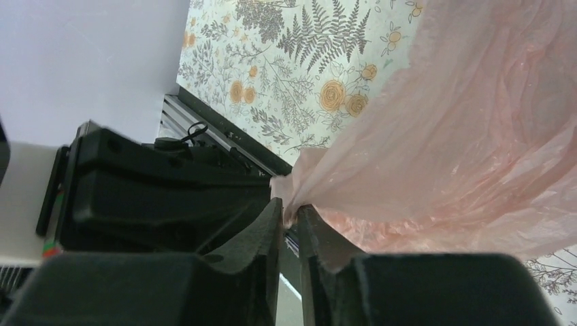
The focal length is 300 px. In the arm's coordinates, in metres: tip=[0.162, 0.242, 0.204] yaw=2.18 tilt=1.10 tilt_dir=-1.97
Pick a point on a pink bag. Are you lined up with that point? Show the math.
Pink bag: at (443, 176)
Going straight down, the gripper lands at: (437, 182)
Gap right in the picture ≈ 0.019 m
Gap up in the picture ≈ 0.008 m
Picture right, in the arm's axes = (cos(yaw), sin(yaw)) = (cos(2.18), sin(2.18)) = (-0.572, 0.820)
Picture up, in the arm's axes = (-sin(yaw), cos(yaw)) = (-0.820, -0.572)
Move = gap right · picture right + gap up · picture up = 0.019 · (-0.572, 0.820) + 0.008 · (-0.820, -0.572) = (-0.017, 0.011) m
Goal = tip + move = (0.162, 0.242) + (-0.017, 0.011) = (0.145, 0.253) m
Length of the move = √((-0.017)² + 0.011²) = 0.02025 m
Lined up (within 0.02 m)? 0.02025 ≥ 0.02, so no
